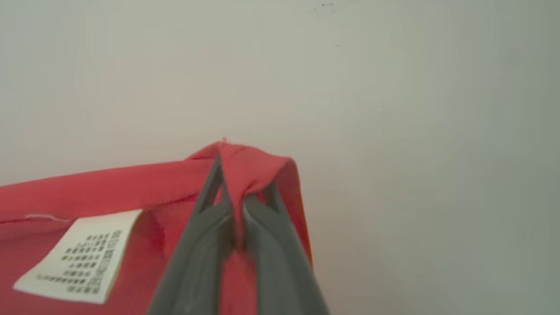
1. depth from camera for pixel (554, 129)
It's roughly 21.4 centimetres from the lens.
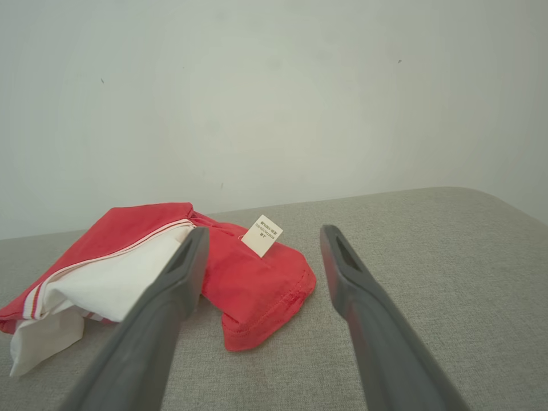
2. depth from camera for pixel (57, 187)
It's roughly 64.6 centimetres from the lens.
